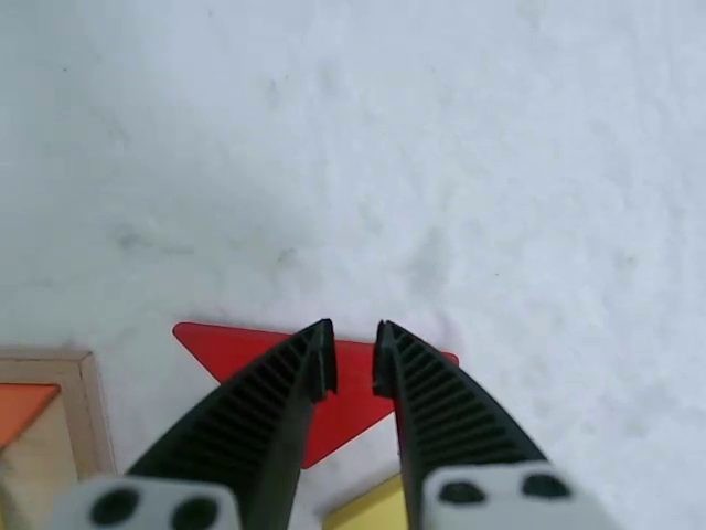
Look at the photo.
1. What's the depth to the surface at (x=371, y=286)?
Somewhere near 16.3 cm.
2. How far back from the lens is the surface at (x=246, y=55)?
Estimated at 14.6 cm.
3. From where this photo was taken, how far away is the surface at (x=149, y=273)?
About 16.9 cm.
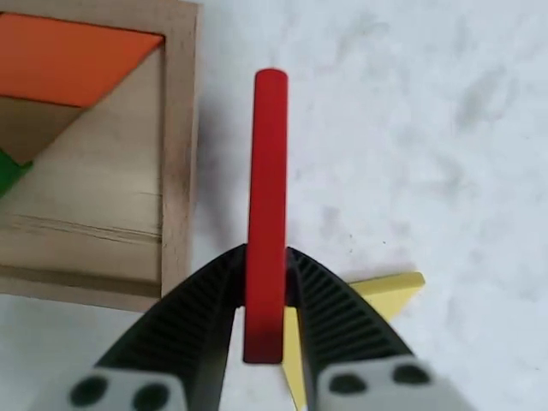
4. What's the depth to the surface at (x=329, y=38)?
Somewhere near 12.3 cm.
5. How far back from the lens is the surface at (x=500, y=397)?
Estimated at 19.5 cm.
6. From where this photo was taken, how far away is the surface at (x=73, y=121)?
About 13.3 cm.
